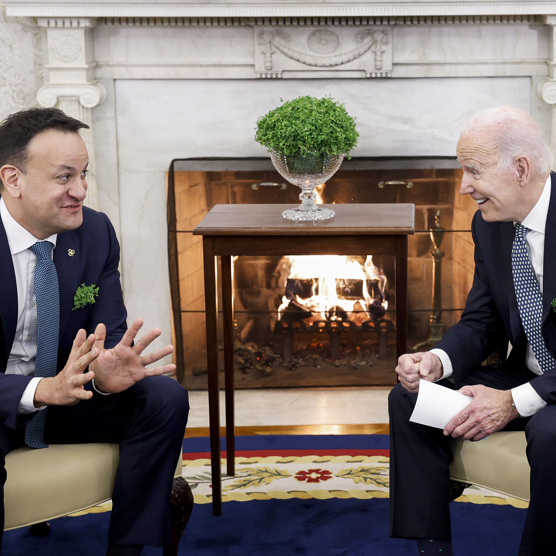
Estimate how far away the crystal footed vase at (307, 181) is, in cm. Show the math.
Edge pixels: (270, 157), (343, 157)
Actual size ≈ 22.2 cm
Size in the image = 343 − 270 = 73 px
Focal length ≈ 790 px
Distance from the camera = focal length × actual size ÷ size in the image = 790 × 22.2 ÷ 73 = 240.2 cm
